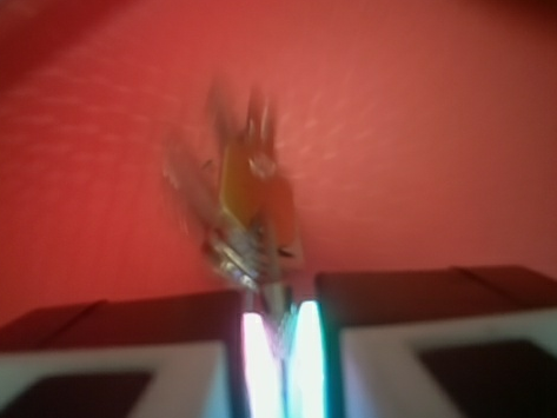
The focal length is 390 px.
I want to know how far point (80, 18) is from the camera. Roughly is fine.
4 inches
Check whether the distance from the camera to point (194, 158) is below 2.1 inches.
no
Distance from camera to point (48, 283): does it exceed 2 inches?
yes
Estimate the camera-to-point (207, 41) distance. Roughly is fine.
4 inches
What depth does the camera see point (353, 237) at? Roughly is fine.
4 inches
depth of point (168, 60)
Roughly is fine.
4 inches
